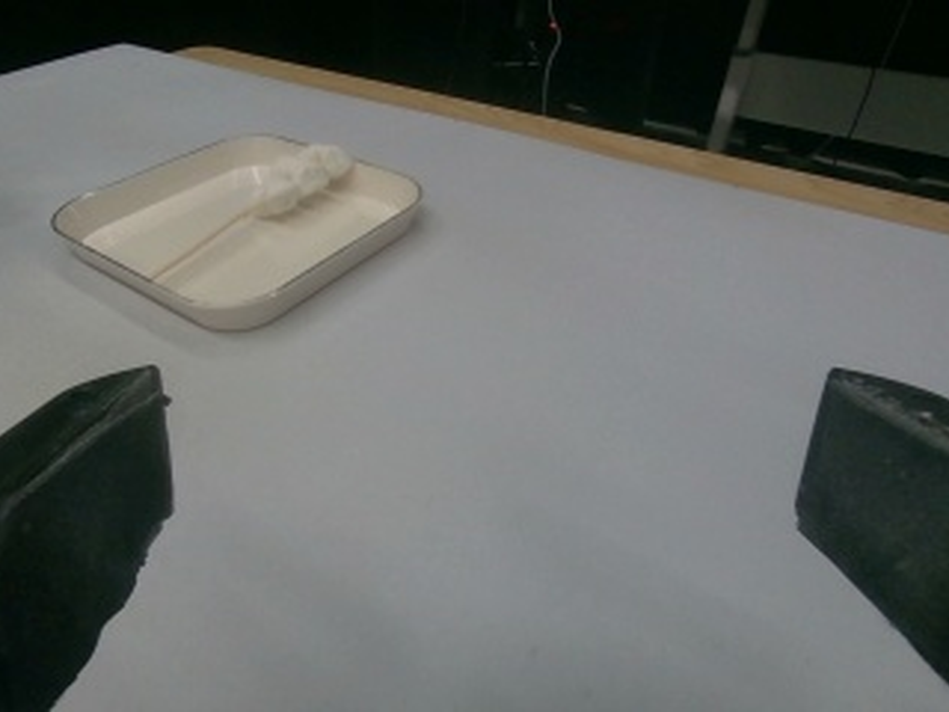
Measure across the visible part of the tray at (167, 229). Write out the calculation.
Physical size ~ 15.6 cm
Edges: (119, 280), (395, 172)
Size in pixels = sqrt((395 - 119)**2 + (280 - 172)**2) = 296 px
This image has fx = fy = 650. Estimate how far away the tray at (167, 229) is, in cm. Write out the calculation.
Depth = focal length * physical size / size in pixels = 650 * 15.6 / 296 = 34.3 cm
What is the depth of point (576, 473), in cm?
21.6
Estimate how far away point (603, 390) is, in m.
0.25
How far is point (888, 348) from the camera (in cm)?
26.5
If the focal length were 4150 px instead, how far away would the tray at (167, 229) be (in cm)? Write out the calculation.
Depth = focal length * physical size / size in pixels = 4150 * 15.6 / 296 = 218.7 cm
